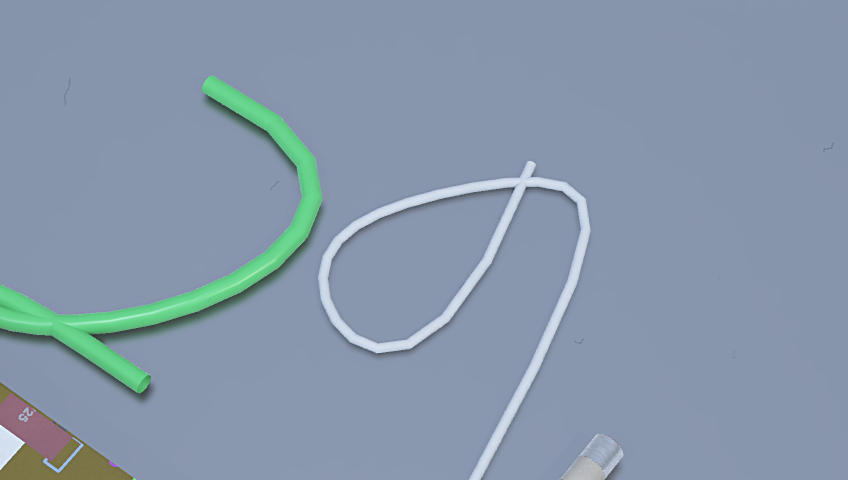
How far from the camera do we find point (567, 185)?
0.73 meters

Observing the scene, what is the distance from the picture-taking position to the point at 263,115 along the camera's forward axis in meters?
0.74

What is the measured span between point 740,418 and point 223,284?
0.17 meters

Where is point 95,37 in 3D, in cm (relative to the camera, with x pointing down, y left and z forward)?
(-7.0, 11.3, 76.2)

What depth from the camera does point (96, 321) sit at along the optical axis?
0.70 meters

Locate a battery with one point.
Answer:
[595,460]

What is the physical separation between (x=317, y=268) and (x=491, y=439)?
8.3 cm

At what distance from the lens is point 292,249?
71.4cm

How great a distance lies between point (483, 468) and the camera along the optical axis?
67.7 cm

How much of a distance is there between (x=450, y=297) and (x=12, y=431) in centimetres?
14.6

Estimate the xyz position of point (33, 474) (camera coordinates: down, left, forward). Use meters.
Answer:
(0.069, 0.116, 0.653)

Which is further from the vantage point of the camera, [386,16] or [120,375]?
[386,16]

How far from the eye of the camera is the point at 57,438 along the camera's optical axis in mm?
659

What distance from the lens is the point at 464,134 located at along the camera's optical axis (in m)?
0.74

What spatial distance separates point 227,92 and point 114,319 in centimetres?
9.1

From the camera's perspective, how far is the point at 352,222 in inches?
28.38

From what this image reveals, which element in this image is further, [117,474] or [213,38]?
[213,38]

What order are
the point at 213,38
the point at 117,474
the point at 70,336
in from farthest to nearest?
the point at 213,38, the point at 70,336, the point at 117,474
